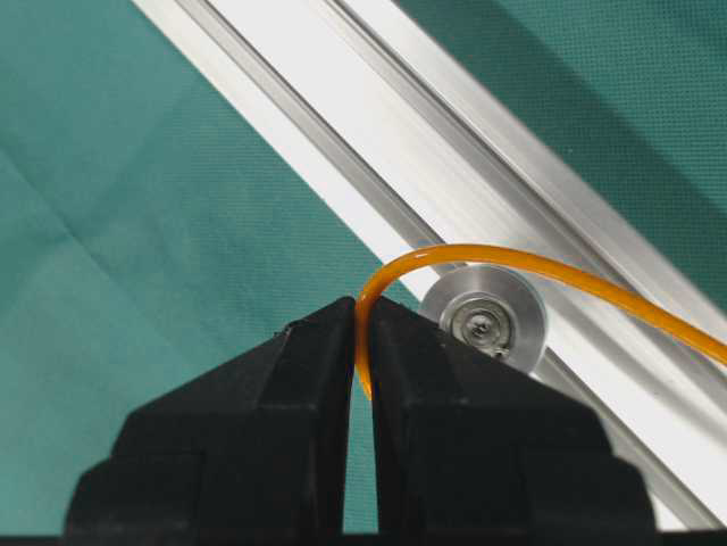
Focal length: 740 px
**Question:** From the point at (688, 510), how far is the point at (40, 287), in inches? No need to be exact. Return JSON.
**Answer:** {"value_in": 10}

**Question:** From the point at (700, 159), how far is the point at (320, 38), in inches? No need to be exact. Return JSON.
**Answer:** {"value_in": 5}

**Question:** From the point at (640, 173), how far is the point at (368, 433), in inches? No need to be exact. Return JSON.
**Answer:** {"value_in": 5}

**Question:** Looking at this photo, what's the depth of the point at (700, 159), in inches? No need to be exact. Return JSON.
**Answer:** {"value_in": 9}

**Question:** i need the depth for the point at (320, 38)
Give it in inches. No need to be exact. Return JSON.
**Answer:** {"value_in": 9}

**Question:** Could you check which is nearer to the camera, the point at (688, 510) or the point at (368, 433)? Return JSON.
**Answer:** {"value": "point at (688, 510)"}

